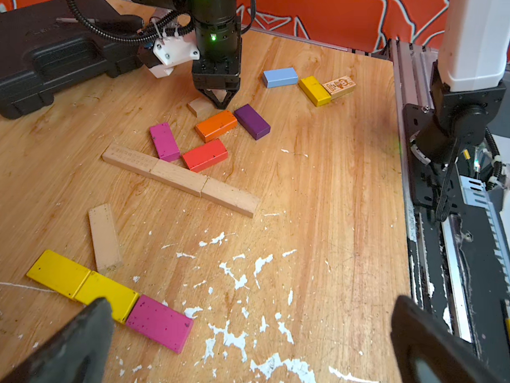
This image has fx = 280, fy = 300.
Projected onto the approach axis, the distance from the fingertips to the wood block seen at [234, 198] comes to twenty-four centimetres.
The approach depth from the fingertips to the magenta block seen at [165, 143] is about thirty-one centimetres.
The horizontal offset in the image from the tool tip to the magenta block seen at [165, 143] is thirteen centimetres left.
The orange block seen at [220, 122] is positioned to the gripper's left.
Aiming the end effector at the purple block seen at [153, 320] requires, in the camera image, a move down.
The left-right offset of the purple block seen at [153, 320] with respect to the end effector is ten centimetres left.
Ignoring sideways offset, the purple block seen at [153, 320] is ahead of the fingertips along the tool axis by twelve centimetres.
